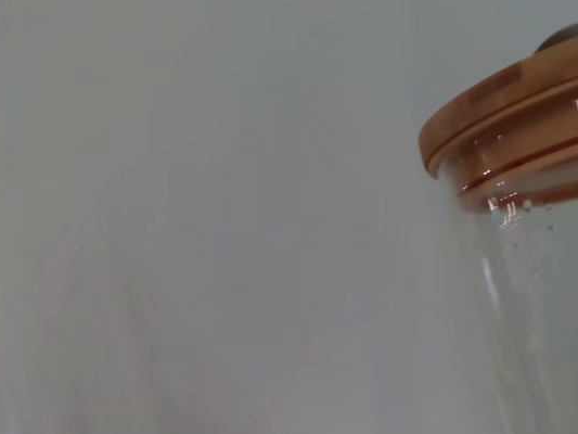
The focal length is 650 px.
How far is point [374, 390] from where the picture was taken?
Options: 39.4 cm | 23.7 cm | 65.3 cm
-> 65.3 cm
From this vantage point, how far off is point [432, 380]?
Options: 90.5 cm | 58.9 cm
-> 58.9 cm
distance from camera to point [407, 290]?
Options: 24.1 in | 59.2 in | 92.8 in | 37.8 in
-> 24.1 in
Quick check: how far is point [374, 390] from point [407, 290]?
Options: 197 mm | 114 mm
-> 114 mm
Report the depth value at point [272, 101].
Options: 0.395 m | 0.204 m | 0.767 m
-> 0.767 m
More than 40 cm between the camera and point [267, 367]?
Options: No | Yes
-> Yes
